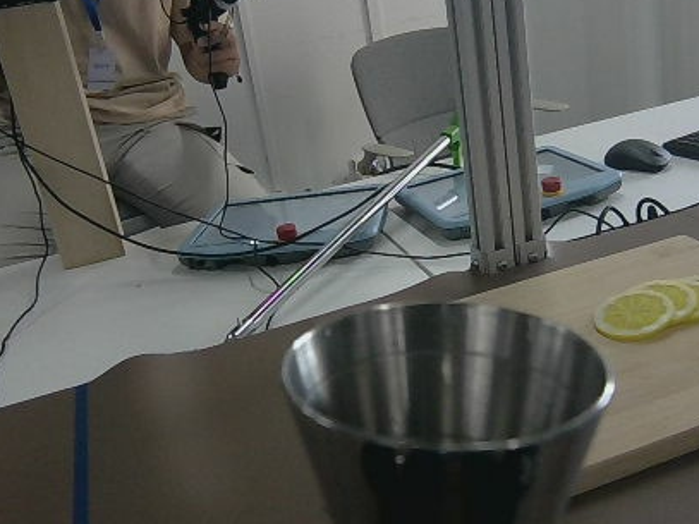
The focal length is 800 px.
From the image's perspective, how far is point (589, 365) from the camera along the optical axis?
23.2cm

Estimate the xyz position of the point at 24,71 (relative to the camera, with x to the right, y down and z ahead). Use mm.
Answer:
(-466, -274, 1149)

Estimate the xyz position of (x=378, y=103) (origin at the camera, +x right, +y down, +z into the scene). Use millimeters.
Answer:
(82, -445, 2227)

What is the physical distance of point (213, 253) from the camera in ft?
3.75

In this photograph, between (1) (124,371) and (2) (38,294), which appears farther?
(2) (38,294)

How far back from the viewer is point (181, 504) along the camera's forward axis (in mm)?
518

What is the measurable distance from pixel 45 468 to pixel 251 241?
60.1 cm

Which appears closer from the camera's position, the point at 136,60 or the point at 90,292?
the point at 90,292

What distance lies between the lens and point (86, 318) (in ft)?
3.53

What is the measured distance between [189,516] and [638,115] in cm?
132.3

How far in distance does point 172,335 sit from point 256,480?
483 millimetres

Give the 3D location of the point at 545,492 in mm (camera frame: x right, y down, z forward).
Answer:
(50, 59, 206)

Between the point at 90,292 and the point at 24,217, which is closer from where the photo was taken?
the point at 90,292

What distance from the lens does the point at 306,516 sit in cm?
48.8

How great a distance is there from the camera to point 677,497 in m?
0.45

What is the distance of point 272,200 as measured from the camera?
4.330 feet

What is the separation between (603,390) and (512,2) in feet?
1.70

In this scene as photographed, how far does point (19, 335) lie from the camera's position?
1.06 meters

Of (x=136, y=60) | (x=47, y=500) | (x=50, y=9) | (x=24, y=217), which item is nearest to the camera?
(x=47, y=500)

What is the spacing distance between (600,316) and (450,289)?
0.15m

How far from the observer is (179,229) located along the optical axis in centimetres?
135.5

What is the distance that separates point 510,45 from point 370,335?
1.583 ft

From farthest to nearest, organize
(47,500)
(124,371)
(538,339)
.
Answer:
(124,371) > (47,500) > (538,339)
